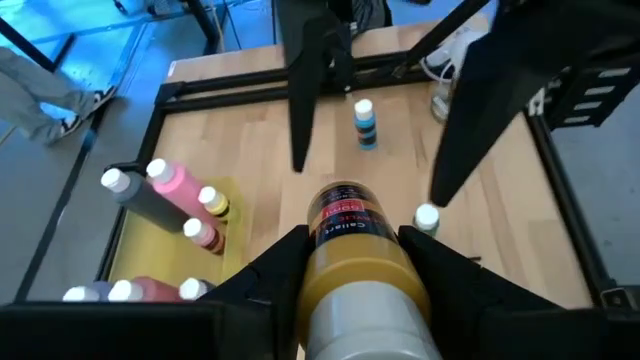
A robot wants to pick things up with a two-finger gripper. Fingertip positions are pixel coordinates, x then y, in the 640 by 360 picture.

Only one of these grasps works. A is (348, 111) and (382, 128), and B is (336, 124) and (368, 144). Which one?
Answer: A

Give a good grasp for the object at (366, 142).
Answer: [[348, 122], [381, 117]]

